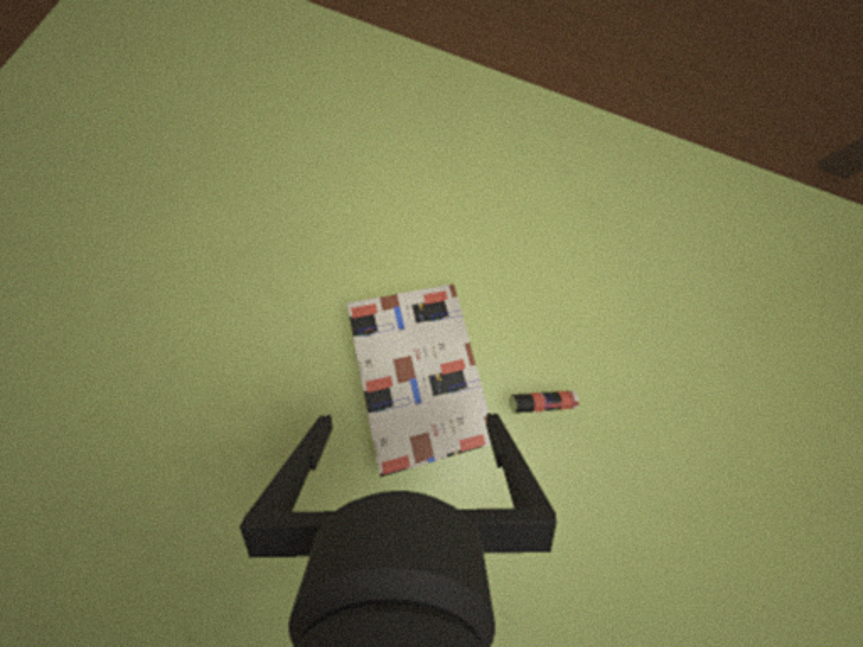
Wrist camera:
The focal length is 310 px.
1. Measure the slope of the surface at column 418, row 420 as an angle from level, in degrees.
0
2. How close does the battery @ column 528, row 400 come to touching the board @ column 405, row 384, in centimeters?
2.1
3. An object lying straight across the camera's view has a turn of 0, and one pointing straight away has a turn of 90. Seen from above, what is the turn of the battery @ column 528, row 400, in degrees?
4
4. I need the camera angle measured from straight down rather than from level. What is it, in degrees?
16
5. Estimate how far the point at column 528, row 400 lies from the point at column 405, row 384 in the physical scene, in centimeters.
9.2
